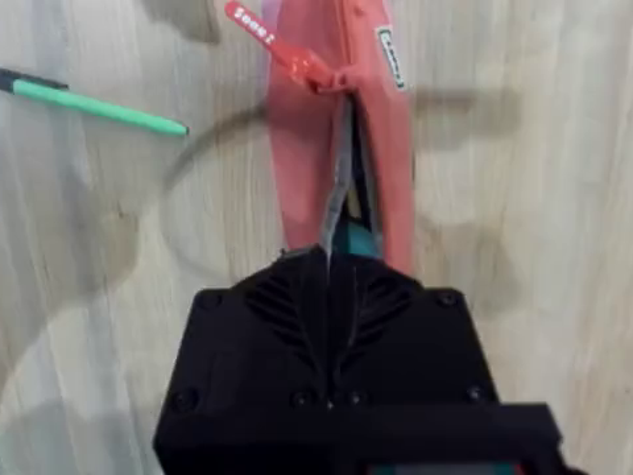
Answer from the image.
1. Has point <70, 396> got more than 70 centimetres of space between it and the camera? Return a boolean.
False
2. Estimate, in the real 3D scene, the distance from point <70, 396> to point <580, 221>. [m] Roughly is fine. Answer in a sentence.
The direct distance between point <70, 396> and point <580, 221> works out to 0.42 metres.
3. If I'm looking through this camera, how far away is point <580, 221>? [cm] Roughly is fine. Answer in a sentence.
From the viewpoint of this photo, point <580, 221> is 34 centimetres away.
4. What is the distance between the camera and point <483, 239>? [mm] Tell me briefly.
The depth of point <483, 239> is 349 millimetres.
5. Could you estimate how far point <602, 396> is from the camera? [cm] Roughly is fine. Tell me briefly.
Point <602, 396> is at a depth of 39 centimetres.
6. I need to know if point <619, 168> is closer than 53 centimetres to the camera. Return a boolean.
True
